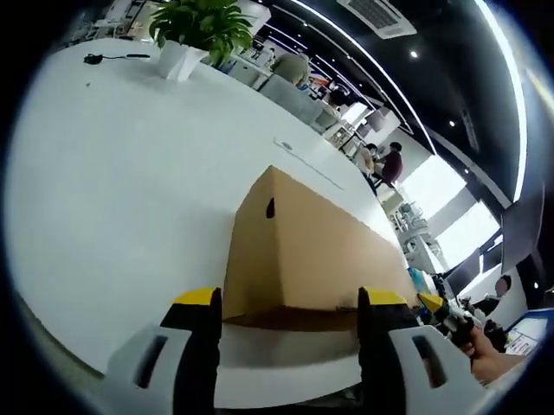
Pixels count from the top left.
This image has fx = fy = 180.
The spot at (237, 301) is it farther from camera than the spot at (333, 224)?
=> No.
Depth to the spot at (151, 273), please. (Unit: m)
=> 0.131 meters.
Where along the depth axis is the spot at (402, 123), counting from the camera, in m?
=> 4.990 meters.
